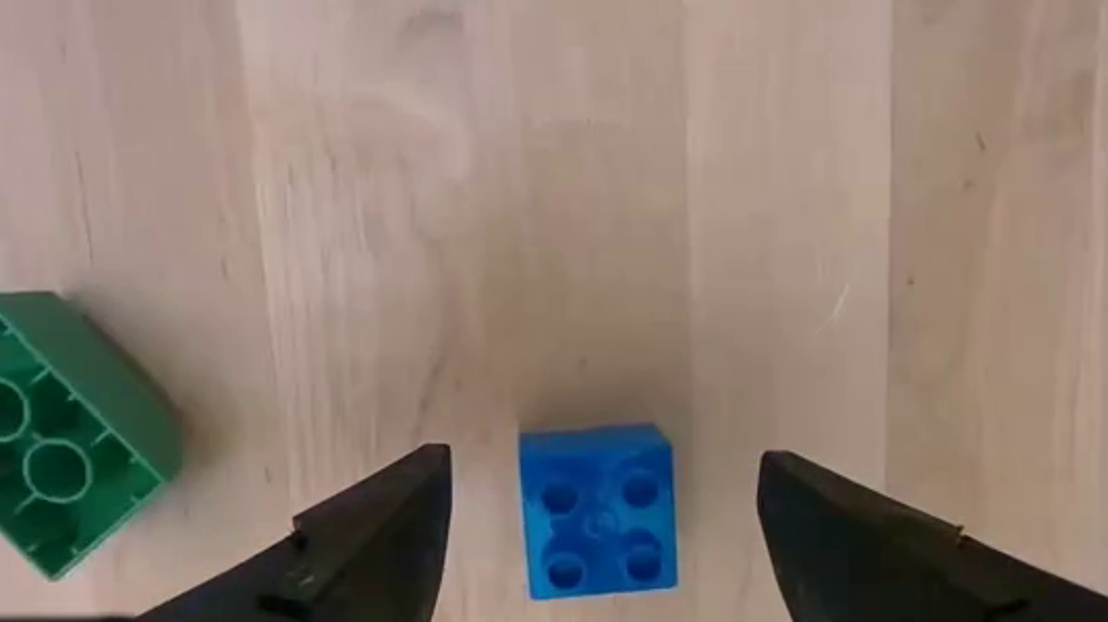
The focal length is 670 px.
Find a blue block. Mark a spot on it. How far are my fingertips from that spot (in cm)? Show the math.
Where the fingertips would meet: at (617, 482), depth ≈ 11.0 cm
Blue block: at (598, 473), depth ≈ 12.9 cm
Forward = object depth − fingertip depth = 12.9 − 11.0 = 1.9 cm
Right of the fingertips ≈ -0.2 cm
Down from the fingertips ≈ 0.2 cm
Straight-line distance = √(forward² + right² + down²) = √(1.9² + (-0.2)² + 0.2²) = 1.9 cm
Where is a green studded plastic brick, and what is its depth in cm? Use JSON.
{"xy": [25, 411], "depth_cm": 12.6}
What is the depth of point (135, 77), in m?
0.137
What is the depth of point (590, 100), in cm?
14.3
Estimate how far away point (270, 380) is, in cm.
14.7
